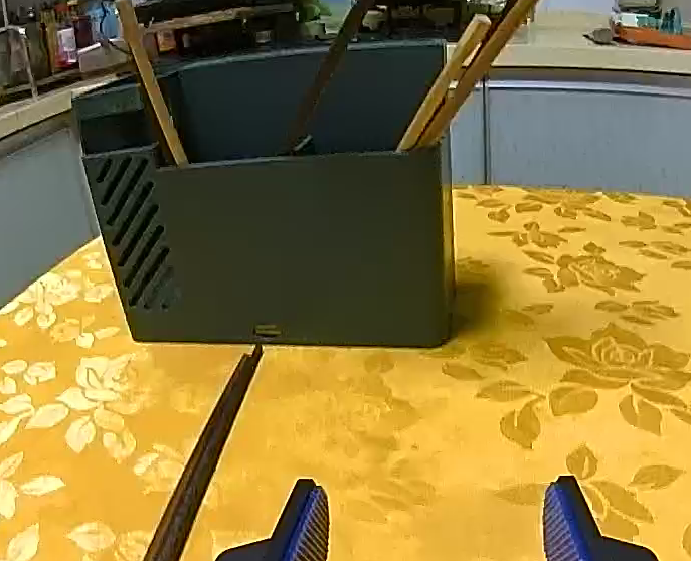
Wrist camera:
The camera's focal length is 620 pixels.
Query: In the actual world, pixel (x=129, y=308) is how far from pixel (x=535, y=293)?
(A) 90 mm (B) 264 mm (C) 154 mm
Result: B
Query: is pixel (x=19, y=548) closer than 400 mm to the camera
(A) Yes (B) No
Result: A
Query: Would pixel (x=191, y=124) be more than 600 mm from the camera in this shot?
(A) Yes (B) No
Result: B
Query: Depth estimate for pixel (x=187, y=367), please.
(A) 212 mm (B) 360 mm
Result: B
Query: Distance from pixel (x=19, y=548) to pixel (x=228, y=278)?
(A) 52 mm (B) 357 mm (C) 188 mm (D) 99 mm
Result: C
Query: How far apart are pixel (x=187, y=367) and pixel (x=108, y=170) in real space, point to point?
(A) 65 mm (B) 245 mm (C) 126 mm
Result: C
Query: Distance of pixel (x=129, y=308) from the lens?
(A) 89 mm (B) 43 mm (C) 186 mm (D) 386 mm
Result: D
